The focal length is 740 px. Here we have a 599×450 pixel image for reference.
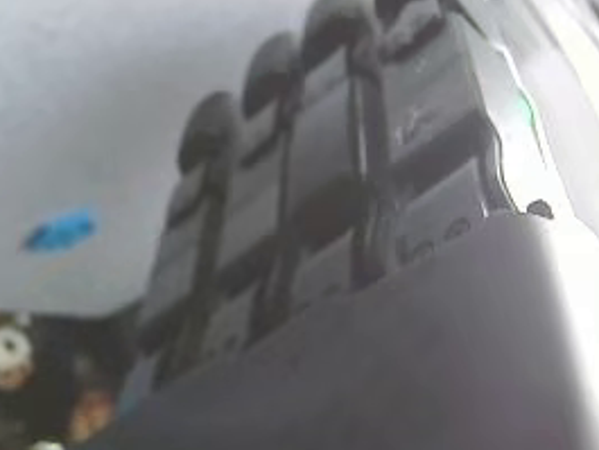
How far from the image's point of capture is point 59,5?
28.5cm

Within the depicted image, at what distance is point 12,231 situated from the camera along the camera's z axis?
48.6 centimetres

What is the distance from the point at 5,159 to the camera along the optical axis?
1.254 feet

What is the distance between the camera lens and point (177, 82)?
402 millimetres

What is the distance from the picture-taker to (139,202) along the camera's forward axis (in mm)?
558

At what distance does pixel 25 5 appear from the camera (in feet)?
0.898

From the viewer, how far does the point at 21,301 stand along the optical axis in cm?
65.9

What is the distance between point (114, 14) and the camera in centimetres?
31.0
